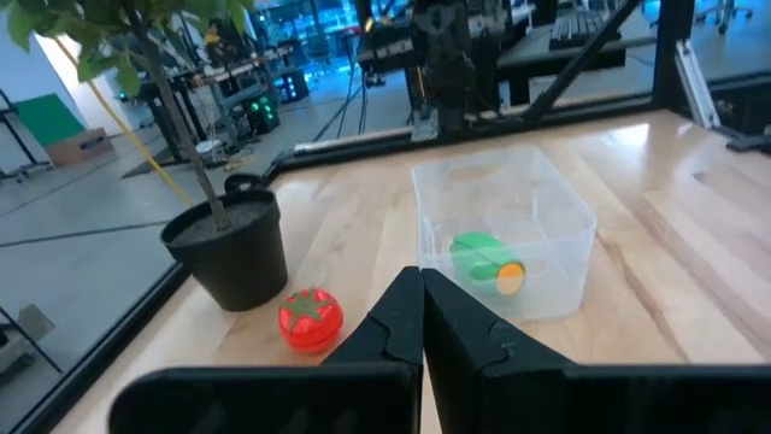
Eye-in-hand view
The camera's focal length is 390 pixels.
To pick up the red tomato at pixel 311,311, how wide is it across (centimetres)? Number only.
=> 5.4
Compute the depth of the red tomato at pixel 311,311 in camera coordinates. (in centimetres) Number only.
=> 32.5
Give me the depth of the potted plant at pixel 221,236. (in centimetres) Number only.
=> 35.5
